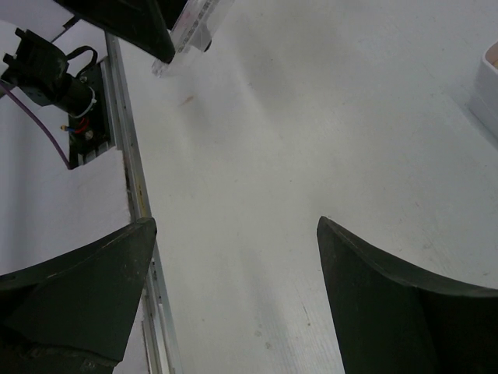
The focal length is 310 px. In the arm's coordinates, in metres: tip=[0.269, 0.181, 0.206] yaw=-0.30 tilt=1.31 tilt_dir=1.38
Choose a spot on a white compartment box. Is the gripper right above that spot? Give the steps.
White compartment box: at (483, 104)
Where the gripper would land: (316, 274)
Error right in the image ≈ 0.169 m
Error up in the image ≈ 0.135 m
Image right, in the arm's axes = (cos(yaw), sin(yaw)) = (cos(-0.30), sin(-0.30)) = (0.955, -0.296)
Image up, in the arm's axes = (-sin(yaw), cos(yaw)) = (0.296, 0.955)
Move = error right · image right + error up · image up = 0.169 · (0.955, -0.296) + 0.135 · (0.296, 0.955) = (0.201, 0.079) m
Target = tip + move = (0.269, 0.181) + (0.201, 0.079) = (0.470, 0.260) m
Length of the move = √(0.201² + 0.079²) = 0.216 m
Lined up (within 0.02 m)? 0.216 ≥ 0.02, so no
